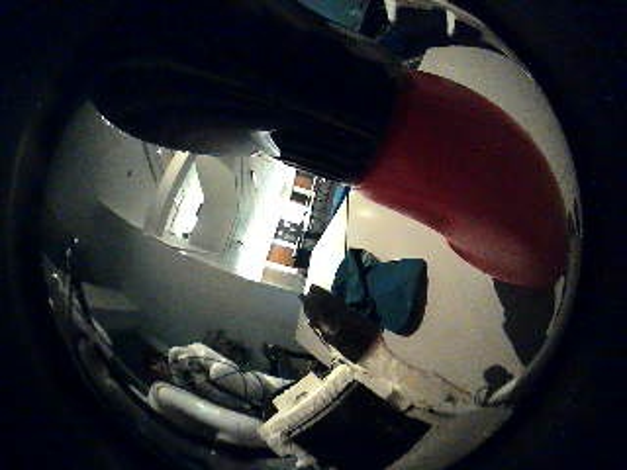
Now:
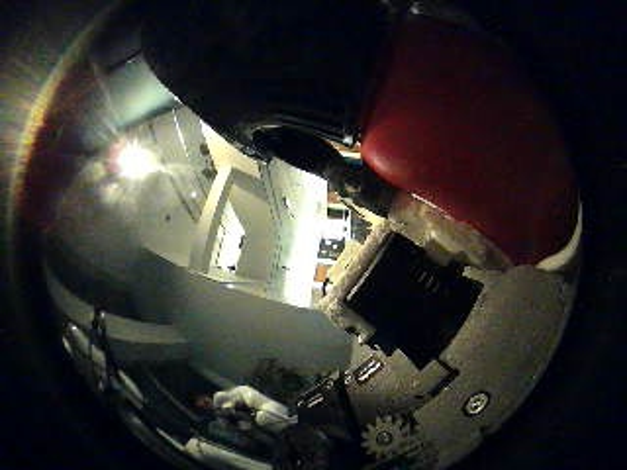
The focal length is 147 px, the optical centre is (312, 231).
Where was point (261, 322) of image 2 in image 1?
[212, 292]
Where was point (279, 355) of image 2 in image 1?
[228, 327]
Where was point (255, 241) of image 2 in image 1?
[213, 211]
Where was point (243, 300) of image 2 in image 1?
[196, 269]
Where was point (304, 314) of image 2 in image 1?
[257, 288]
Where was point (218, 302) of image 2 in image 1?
[170, 268]
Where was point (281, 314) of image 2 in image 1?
[233, 286]
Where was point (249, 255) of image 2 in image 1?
[205, 224]
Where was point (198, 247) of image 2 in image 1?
[155, 209]
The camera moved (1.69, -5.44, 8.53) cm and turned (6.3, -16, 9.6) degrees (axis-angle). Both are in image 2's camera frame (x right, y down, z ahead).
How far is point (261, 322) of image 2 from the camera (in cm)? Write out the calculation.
Same point in image 1: (212, 292)
Lens distortion: too large to triangulate
Depth by eye ≈ 196.1 cm
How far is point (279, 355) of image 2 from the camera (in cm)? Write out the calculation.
Same point in image 1: (228, 327)
Lens distortion: too large to triangulate
Depth by eye ≈ 177.1 cm
